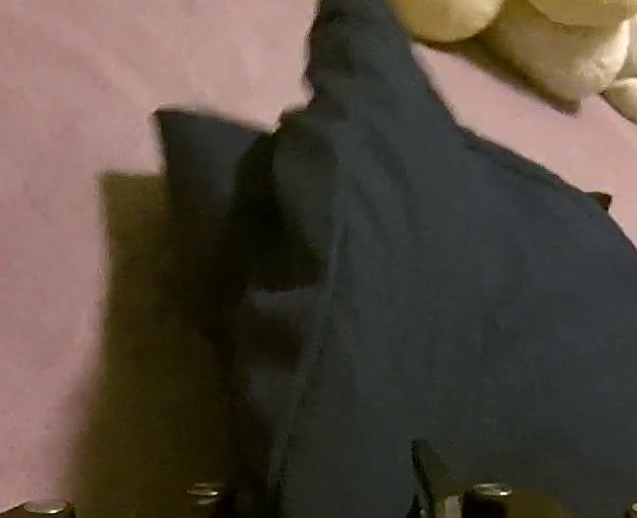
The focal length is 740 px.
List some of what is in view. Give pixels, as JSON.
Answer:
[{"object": "garment", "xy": [438, 299]}]

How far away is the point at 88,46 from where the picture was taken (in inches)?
12.71

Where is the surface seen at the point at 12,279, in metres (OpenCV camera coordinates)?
(-0.097, 0.006, 0.220)

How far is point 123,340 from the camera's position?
0.231 metres

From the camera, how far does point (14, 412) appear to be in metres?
0.192

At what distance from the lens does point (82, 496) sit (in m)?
0.188

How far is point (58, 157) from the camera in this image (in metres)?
0.267

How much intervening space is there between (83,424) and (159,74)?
7.66 inches

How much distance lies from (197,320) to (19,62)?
0.138 metres

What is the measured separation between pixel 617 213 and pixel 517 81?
15.7 cm

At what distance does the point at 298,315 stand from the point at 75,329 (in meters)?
0.110

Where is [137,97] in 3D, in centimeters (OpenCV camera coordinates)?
(-8.1, -7.2, 32.0)

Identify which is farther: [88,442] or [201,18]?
[201,18]

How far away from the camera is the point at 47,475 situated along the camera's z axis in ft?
0.610

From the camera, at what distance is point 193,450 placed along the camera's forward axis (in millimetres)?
219

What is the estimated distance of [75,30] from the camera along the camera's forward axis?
0.325 meters
